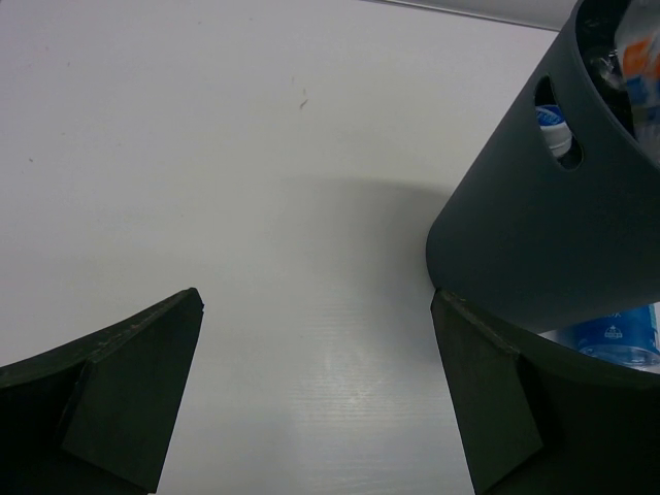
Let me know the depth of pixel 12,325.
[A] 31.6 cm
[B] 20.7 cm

A

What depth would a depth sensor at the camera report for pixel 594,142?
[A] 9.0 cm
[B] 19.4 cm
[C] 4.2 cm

B

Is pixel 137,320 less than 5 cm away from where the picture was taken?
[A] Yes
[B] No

B

